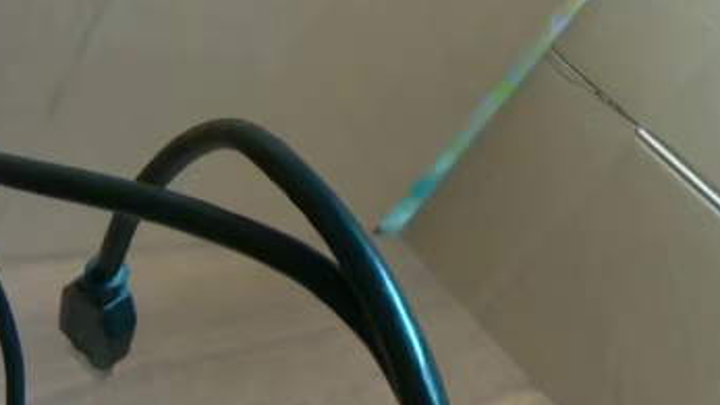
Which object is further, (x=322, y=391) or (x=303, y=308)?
(x=303, y=308)

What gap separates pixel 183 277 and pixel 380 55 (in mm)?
364

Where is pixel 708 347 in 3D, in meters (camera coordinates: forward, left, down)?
(0.975, -0.544, 0.227)

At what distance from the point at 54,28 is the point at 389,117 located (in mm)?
499

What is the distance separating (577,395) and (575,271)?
215 mm

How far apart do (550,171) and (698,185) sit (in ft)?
0.801

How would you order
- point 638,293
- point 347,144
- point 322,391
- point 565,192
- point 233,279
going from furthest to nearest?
point 565,192
point 638,293
point 347,144
point 233,279
point 322,391

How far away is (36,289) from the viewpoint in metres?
0.710

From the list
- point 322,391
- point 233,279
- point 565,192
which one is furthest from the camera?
point 565,192

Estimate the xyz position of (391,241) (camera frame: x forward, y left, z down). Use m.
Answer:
(1.264, -0.061, 0.074)

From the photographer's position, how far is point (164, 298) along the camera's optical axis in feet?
2.617

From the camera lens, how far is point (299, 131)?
88.1cm

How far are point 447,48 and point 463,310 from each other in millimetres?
485

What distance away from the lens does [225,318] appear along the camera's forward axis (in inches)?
32.52

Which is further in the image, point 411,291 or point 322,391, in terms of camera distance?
point 411,291

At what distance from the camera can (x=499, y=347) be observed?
3.830 feet

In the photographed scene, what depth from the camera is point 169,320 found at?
0.774 m

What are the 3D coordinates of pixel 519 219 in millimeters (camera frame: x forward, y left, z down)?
(1160, -281, 29)

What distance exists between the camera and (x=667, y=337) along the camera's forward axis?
1.011 metres

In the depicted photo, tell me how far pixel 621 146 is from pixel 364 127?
0.425m

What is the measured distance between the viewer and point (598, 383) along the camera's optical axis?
1.076 metres

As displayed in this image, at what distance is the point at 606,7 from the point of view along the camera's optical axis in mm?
1072

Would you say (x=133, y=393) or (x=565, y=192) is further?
(x=565, y=192)
